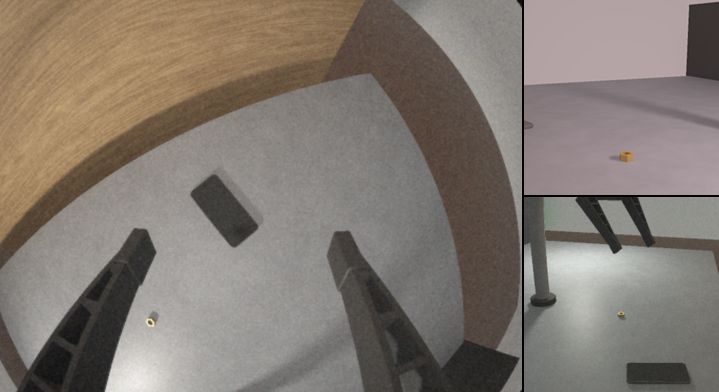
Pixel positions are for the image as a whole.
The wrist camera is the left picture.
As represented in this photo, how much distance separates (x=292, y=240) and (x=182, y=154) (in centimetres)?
29.4

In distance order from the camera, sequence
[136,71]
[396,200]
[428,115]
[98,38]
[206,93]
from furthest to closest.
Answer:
[428,115] → [206,93] → [396,200] → [136,71] → [98,38]

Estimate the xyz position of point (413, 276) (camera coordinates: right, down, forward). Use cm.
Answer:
(41.6, 21.8, 41.1)

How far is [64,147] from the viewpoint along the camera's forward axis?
0.367 metres

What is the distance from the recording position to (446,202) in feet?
4.023

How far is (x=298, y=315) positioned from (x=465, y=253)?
6.831 feet

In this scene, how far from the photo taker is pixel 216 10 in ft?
0.944

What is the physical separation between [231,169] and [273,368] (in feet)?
1.515

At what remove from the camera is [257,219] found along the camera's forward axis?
0.401 metres

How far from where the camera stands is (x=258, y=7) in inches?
12.59

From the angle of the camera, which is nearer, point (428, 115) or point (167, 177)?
point (167, 177)

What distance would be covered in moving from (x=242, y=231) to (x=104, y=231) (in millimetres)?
325

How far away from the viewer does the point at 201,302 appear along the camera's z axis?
36.1 centimetres

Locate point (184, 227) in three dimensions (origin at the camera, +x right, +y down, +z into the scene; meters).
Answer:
(-0.154, 0.063, 0.384)

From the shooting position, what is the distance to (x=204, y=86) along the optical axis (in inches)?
20.36

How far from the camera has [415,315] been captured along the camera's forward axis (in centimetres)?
39.3

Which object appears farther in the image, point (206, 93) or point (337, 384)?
point (206, 93)
